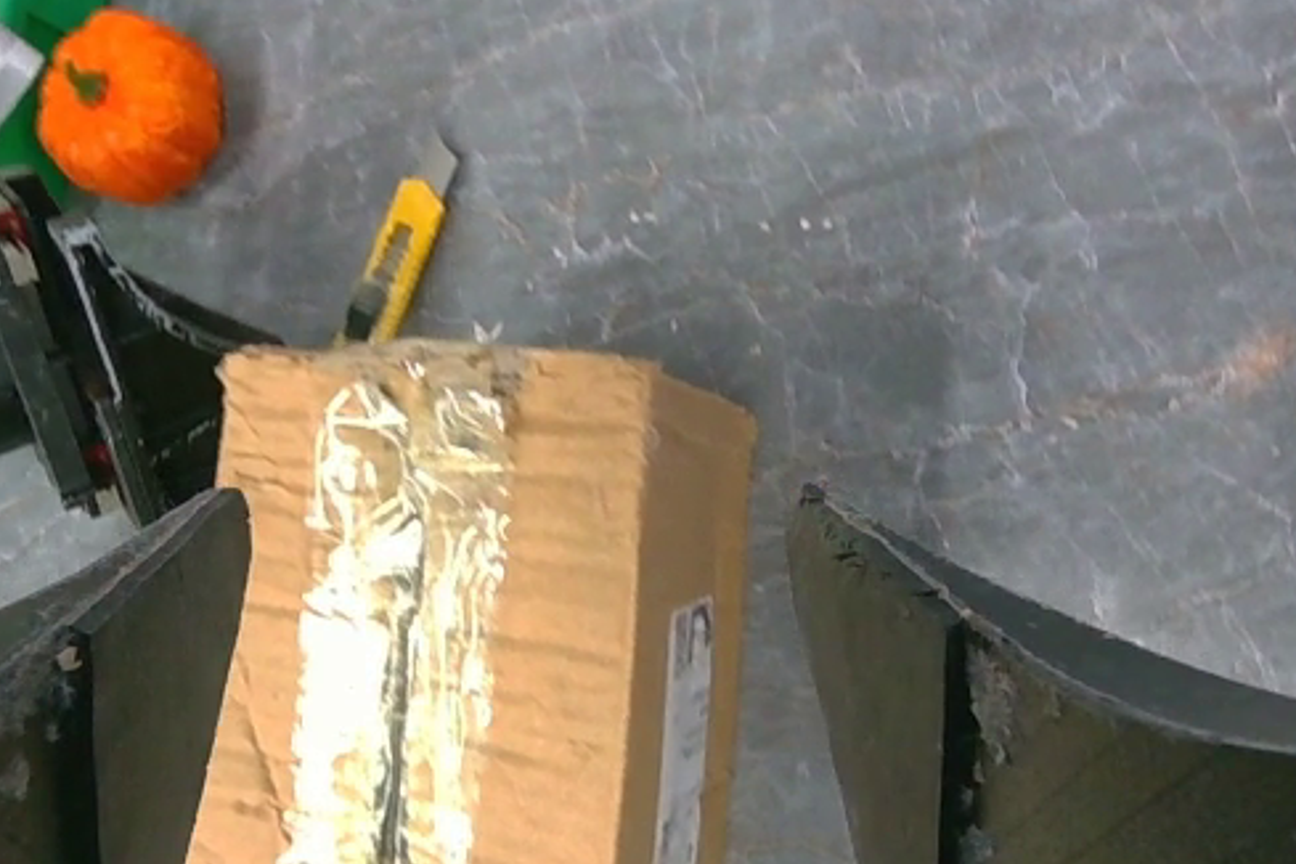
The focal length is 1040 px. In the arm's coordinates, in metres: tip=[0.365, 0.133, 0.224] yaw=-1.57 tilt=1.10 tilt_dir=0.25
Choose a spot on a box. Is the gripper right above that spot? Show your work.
Box: at (467, 799)
Going straight down, the gripper lands at: (793, 536)
Error right in the picture: about -0.050 m
Error up in the picture: about -0.060 m
Picture right, in the arm's axes = (cos(yaw), sin(yaw)) = (cos(-1.57), sin(-1.57)) = (0.001, -1.000)
Picture up, in the arm's axes = (-sin(yaw), cos(yaw)) = (1.000, 0.001)
Move = error right * picture right + error up * picture up = -0.050 * (0.001, -1.000) + (-0.060) * (1.000, 0.001) = (-0.060, 0.050) m
Goal = tip + move = (0.365, 0.133) + (-0.060, 0.050) = (0.305, 0.183) m
Length of the move = sqrt((-0.060)^2 + 0.050^2) = 0.078 m
Lined up (within 0.02 m)? 0.078 >= 0.02, so no
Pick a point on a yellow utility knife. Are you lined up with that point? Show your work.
Yellow utility knife: at (409, 234)
Going straight down, the gripper lands at: (793, 536)
Error right in the picture: about -0.138 m
Error up in the picture: about 0.117 m
Picture right, in the arm's axes = (cos(yaw), sin(yaw)) = (cos(-1.57), sin(-1.57)) = (0.001, -1.000)
Picture up, in the arm's axes = (-sin(yaw), cos(yaw)) = (1.000, 0.001)
Move = error right * picture right + error up * picture up = -0.138 * (0.001, -1.000) + 0.117 * (1.000, 0.001) = (0.117, 0.138) m
Goal = tip + move = (0.365, 0.133) + (0.117, 0.138) = (0.482, 0.271) m
Length of the move = sqrt(0.117^2 + 0.138^2) = 0.181 m
Lined up (within 0.02 m)? 0.181 >= 0.02, so no
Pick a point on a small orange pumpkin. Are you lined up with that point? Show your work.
Small orange pumpkin: at (131, 94)
Going straight down, the gripper lands at: (793, 536)
Error right in the picture: about -0.243 m
Error up in the picture: about 0.178 m
Picture right, in the arm's axes = (cos(yaw), sin(yaw)) = (cos(-1.57), sin(-1.57)) = (0.001, -1.000)
Picture up, in the arm's axes = (-sin(yaw), cos(yaw)) = (1.000, 0.001)
Move = error right * picture right + error up * picture up = -0.243 * (0.001, -1.000) + 0.178 * (1.000, 0.001) = (0.178, 0.243) m
Goal = tip + move = (0.365, 0.133) + (0.178, 0.243) = (0.543, 0.376) m
Length of the move = sqrt(0.178^2 + 0.243^2) = 0.301 m
Lined up (within 0.02 m)? 0.301 >= 0.02, so no
